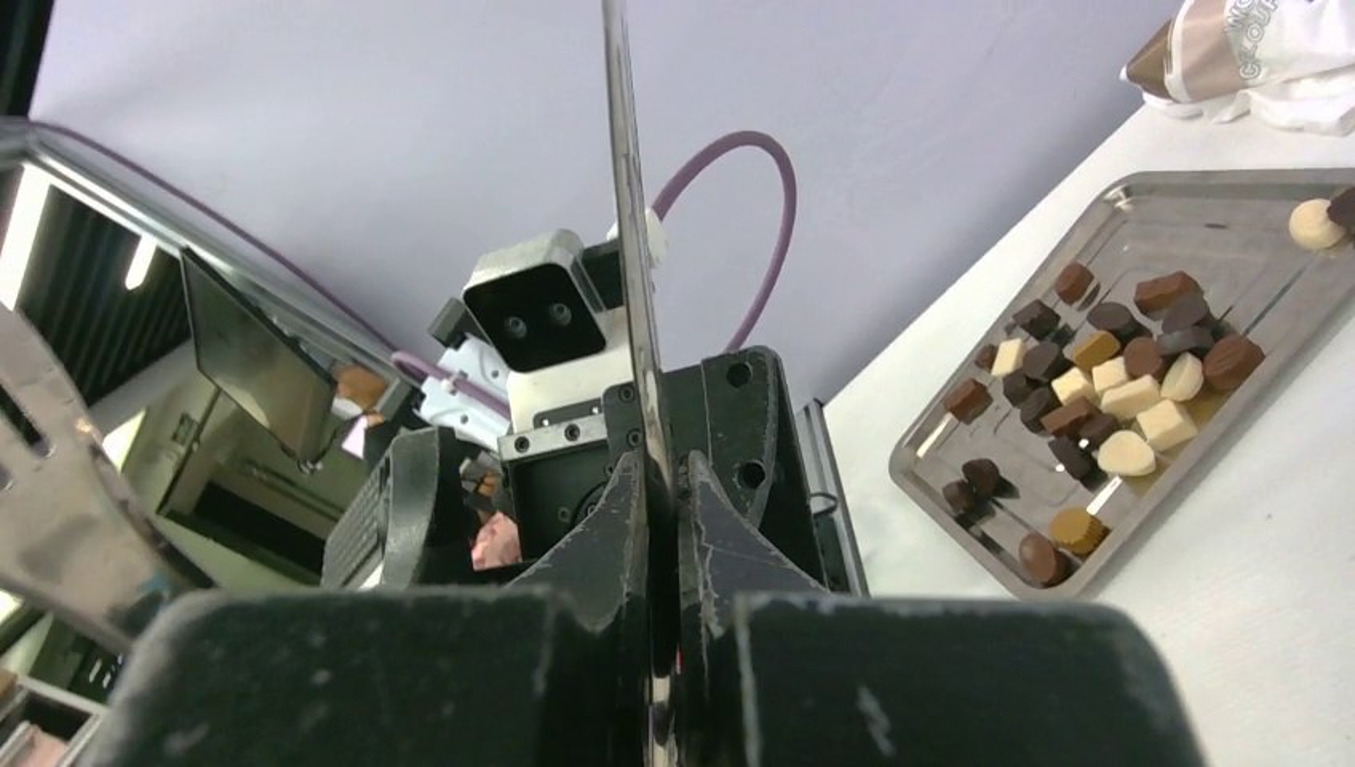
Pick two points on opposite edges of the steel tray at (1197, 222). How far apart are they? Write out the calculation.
True size ≈ 34.7 cm
Edge pixels: (966, 548), (1292, 171)
Size in the image = √((1292 − 966)² + (548 − 171)²) = 498 px
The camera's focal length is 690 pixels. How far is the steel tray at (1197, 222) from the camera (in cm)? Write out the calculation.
Distance = focal length × true size / size in the image = 690 × 34.7 / 498 = 48.1 cm
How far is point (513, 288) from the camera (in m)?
0.235
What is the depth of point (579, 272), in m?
0.231
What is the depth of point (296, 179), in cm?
77.7
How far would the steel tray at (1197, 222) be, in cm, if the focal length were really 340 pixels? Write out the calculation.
Distance = focal length × true size / size in the image = 340 × 34.7 / 498 = 23.7 cm
